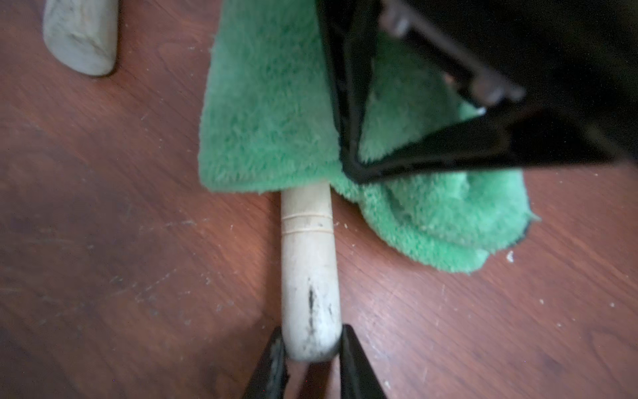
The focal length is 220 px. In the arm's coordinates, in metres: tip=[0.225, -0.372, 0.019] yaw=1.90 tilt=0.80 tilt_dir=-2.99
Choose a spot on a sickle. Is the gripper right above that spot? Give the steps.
Sickle: at (308, 270)
Going straight down, the gripper lands at: (314, 332)
Error right in the picture ≈ -0.005 m
Error up in the picture ≈ 0.023 m
Picture right, in the arm's axes = (cos(yaw), sin(yaw)) = (cos(1.90), sin(1.90)) = (-0.323, 0.946)
Picture up, in the arm's axes = (-sin(yaw), cos(yaw)) = (-0.946, -0.323)
Move = error right * picture right + error up * picture up = -0.005 * (-0.323, 0.946) + 0.023 * (-0.946, -0.323) = (-0.020, -0.012) m
New position = tip + move = (0.225, -0.372) + (-0.020, -0.012) = (0.205, -0.384) m
Length of the move = sqrt((-0.020)^2 + (-0.012)^2) = 0.023 m
Lined up (within 0.02 m)? 0.023 >= 0.02, so no
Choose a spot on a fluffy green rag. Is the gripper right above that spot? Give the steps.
Fluffy green rag: at (269, 113)
Going straight down, the gripper lands at: (314, 332)
Error right in the picture ≈ -0.022 m
Error up in the picture ≈ 0.072 m
Picture right, in the arm's axes = (cos(yaw), sin(yaw)) = (cos(1.90), sin(1.90)) = (-0.323, 0.946)
Picture up, in the arm's axes = (-sin(yaw), cos(yaw)) = (-0.946, -0.323)
Move = error right * picture right + error up * picture up = -0.022 * (-0.323, 0.946) + 0.072 * (-0.946, -0.323) = (-0.061, -0.044) m
New position = tip + move = (0.225, -0.372) + (-0.061, -0.044) = (0.164, -0.416) m
Length of the move = sqrt((-0.061)^2 + (-0.044)^2) = 0.075 m
Lined up (within 0.02 m)? 0.075 >= 0.02, so no
